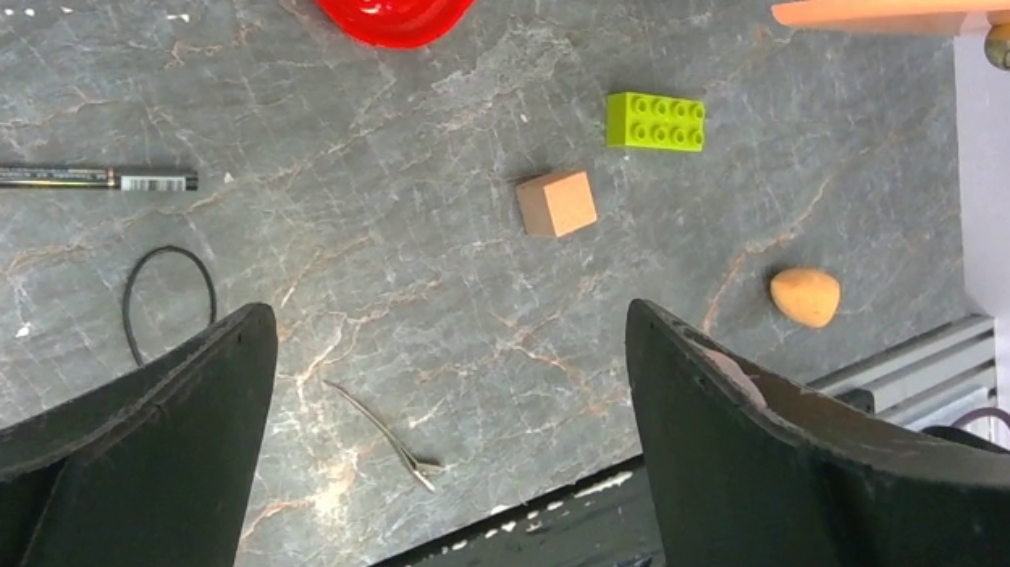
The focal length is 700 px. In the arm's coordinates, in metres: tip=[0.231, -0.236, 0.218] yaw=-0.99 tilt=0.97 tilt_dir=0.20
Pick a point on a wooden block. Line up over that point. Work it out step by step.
Wooden block: at (556, 202)
Going straight down, the gripper lands at: (245, 270)
Offset right in the image ≈ 0.159 m
Offset up in the image ≈ 0.032 m
Image right, in the arm's axes = (cos(yaw), sin(yaw)) = (cos(-0.99), sin(-0.99)) = (0.549, -0.836)
Image up, in the arm's axes = (-sin(yaw), cos(yaw)) = (0.836, 0.549)
Move = offset right × image right + offset up × image up = 0.159 × (0.549, -0.836) + 0.032 × (0.836, 0.549) = (0.114, -0.115) m
New position = tip + move = (0.231, -0.236) + (0.114, -0.115) = (0.345, -0.351) m
Length of the move = √(0.114² + (-0.115)²) = 0.162 m
Lined up to begin with (within 0.02 m)? 0.162 ≥ 0.02, so no
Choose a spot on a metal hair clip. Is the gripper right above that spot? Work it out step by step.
Metal hair clip: at (383, 435)
Going straight down, the gripper lands at: (245, 270)
Offset right in the image ≈ 0.071 m
Offset up in the image ≈ -0.090 m
Image right, in the arm's axes = (cos(yaw), sin(yaw)) = (cos(-0.99), sin(-0.99)) = (0.549, -0.836)
Image up, in the arm's axes = (-sin(yaw), cos(yaw)) = (0.836, 0.549)
Move = offset right × image right + offset up × image up = 0.071 × (0.549, -0.836) + (-0.090) × (0.836, 0.549) = (-0.036, -0.109) m
New position = tip + move = (0.231, -0.236) + (-0.036, -0.109) = (0.195, -0.345) m
Length of the move = √((-0.036)² + (-0.109)²) = 0.115 m
Lined up (within 0.02 m)? 0.115 ≥ 0.02, so no
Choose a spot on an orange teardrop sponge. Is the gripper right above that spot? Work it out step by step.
Orange teardrop sponge: at (805, 298)
Going straight down, the gripper lands at: (245, 270)
Offset right in the image ≈ 0.373 m
Offset up in the image ≈ -0.032 m
Image right, in the arm's axes = (cos(yaw), sin(yaw)) = (cos(-0.99), sin(-0.99)) = (0.549, -0.836)
Image up, in the arm's axes = (-sin(yaw), cos(yaw)) = (0.836, 0.549)
Move = offset right × image right + offset up × image up = 0.373 × (0.549, -0.836) + (-0.032) × (0.836, 0.549) = (0.178, -0.329) m
New position = tip + move = (0.231, -0.236) + (0.178, -0.329) = (0.409, -0.565) m
Length of the move = √(0.178² + (-0.329)²) = 0.374 m
Lined up (within 0.02 m)? 0.374 ≥ 0.02, so no
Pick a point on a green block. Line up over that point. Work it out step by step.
Green block: at (655, 120)
Going straight down, the gripper lands at: (245, 270)
Offset right in the image ≈ 0.239 m
Offset up in the image ≈ 0.084 m
Image right, in the arm's axes = (cos(yaw), sin(yaw)) = (cos(-0.99), sin(-0.99)) = (0.549, -0.836)
Image up, in the arm's axes = (-sin(yaw), cos(yaw)) = (0.836, 0.549)
Move = offset right × image right + offset up × image up = 0.239 × (0.549, -0.836) + 0.084 × (0.836, 0.549) = (0.201, -0.154) m
New position = tip + move = (0.231, -0.236) + (0.201, -0.154) = (0.432, -0.390) m
Length of the move = √(0.201² + (-0.154)²) = 0.253 m
Lined up to begin with (within 0.02 m)? 0.253 ≥ 0.02, so no
